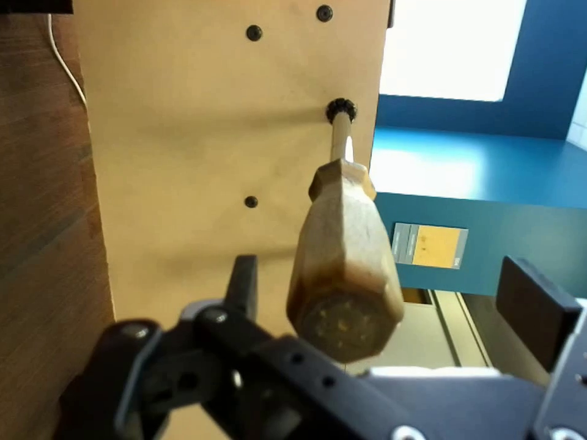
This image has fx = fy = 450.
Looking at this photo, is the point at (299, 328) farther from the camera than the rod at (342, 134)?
No
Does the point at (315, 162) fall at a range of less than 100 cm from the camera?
Yes
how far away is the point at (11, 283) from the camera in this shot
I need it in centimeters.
The point at (11, 283) is at a depth of 132.8 cm.
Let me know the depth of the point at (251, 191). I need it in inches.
The camera sees the point at (251, 191) at a depth of 19.2 in.
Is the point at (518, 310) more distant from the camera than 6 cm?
Yes
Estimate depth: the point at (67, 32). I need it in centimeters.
The distance from the camera to the point at (67, 32) is 147.7 cm.
